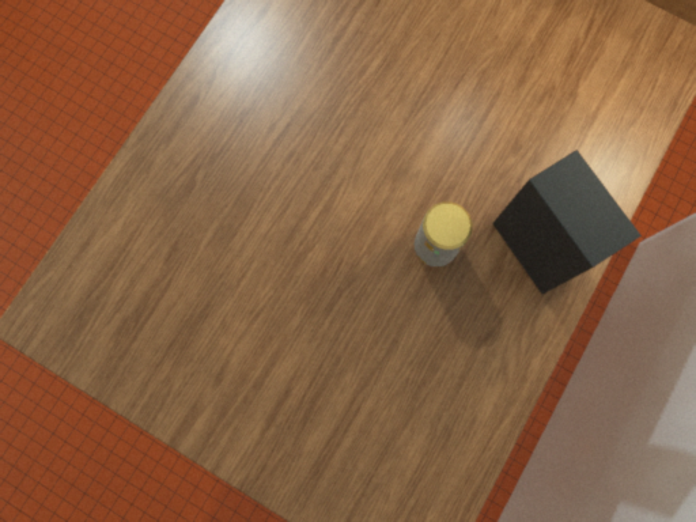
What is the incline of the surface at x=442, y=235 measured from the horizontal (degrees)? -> 1
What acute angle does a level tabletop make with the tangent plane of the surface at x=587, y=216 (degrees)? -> 0
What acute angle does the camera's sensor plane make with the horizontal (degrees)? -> 12
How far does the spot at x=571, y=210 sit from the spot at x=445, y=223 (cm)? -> 16
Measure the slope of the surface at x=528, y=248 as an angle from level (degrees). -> 90
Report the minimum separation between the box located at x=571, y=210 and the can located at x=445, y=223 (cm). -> 6
